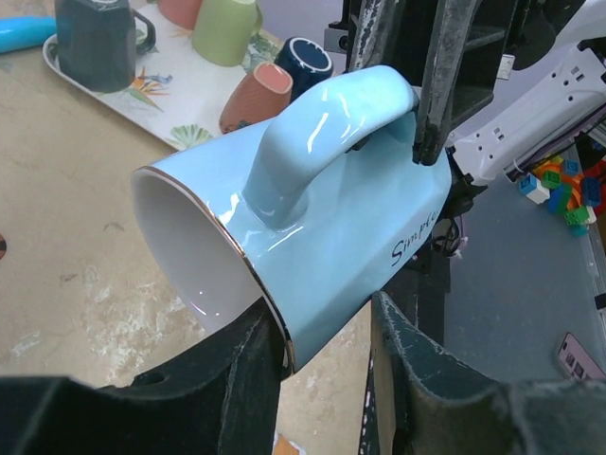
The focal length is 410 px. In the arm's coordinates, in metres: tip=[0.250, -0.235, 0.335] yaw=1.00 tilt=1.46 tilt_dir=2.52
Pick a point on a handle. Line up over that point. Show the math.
Handle: pixel (365, 100)
Where the gripper would land: (328, 297)
Offset right in the picture ≈ -0.027 m, ignoring height (the point only appears right of the landing spot because of the viewpoint)
Offset up in the picture ≈ 0.010 m
Picture right, in the arm's axes = (cos(yaw), sin(yaw)) = (cos(1.00), sin(1.00)) = (0.540, 0.841)
Picture up, in the arm's axes = (-sin(yaw), cos(yaw)) = (-0.841, 0.540)
Move = offset right · picture right + offset up · picture up = -0.027 · (0.540, 0.841) + 0.010 · (-0.841, 0.540) = (-0.023, -0.017) m
Goal = tip + move = (0.250, -0.235) + (-0.023, -0.017) = (0.227, -0.252) m
Length of the move = √((-0.023)² + (-0.017)²) = 0.029 m
Lined up to begin with (within 0.02 m)? 0.029 ≥ 0.02, so no
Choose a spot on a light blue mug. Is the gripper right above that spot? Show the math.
Light blue mug: pixel (286, 218)
Where the gripper would land: (328, 297)
Offset right in the picture ≈ -0.032 m
Offset up in the picture ≈ -0.003 m
Picture right, in the arm's axes = (cos(yaw), sin(yaw)) = (cos(1.00), sin(1.00)) = (0.540, 0.841)
Picture up, in the arm's axes = (-sin(yaw), cos(yaw)) = (-0.841, 0.540)
Move = offset right · picture right + offset up · picture up = -0.032 · (0.540, 0.841) + (-0.003) · (-0.841, 0.540) = (-0.015, -0.029) m
Goal = tip + move = (0.250, -0.235) + (-0.015, -0.029) = (0.235, -0.264) m
Length of the move = √((-0.015)² + (-0.029)²) = 0.033 m
Lined up (within 0.02 m)? 0.033 ≥ 0.02, so no
